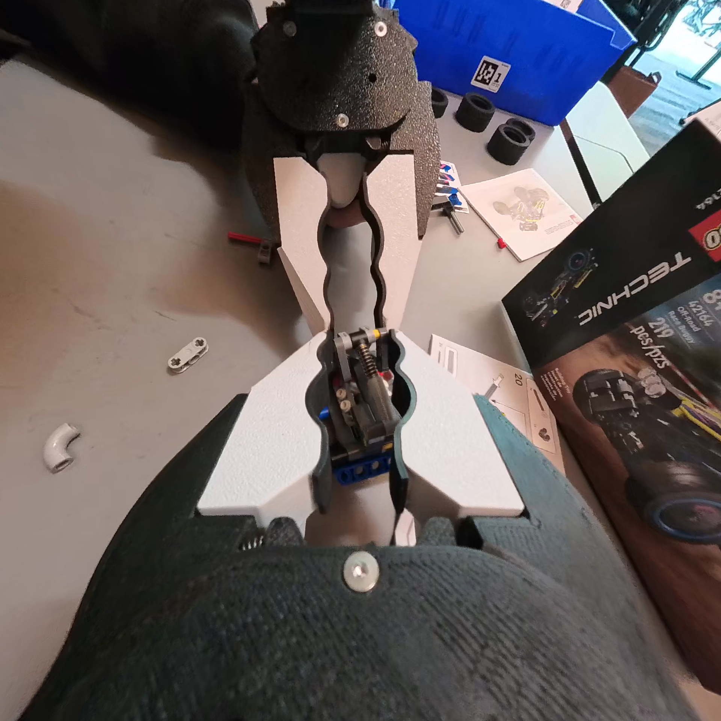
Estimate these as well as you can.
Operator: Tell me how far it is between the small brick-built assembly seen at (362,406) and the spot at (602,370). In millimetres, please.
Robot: The distance is about 152 mm.
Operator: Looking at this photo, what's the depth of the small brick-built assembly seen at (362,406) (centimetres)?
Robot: It's 15.0 cm away.
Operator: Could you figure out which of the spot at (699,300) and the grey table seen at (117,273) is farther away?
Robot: That's the grey table seen at (117,273).
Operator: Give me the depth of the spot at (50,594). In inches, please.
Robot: 4.8 in or so.
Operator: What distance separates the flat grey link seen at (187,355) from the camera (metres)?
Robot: Roughly 0.170 m.
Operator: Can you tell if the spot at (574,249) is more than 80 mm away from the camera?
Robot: Yes
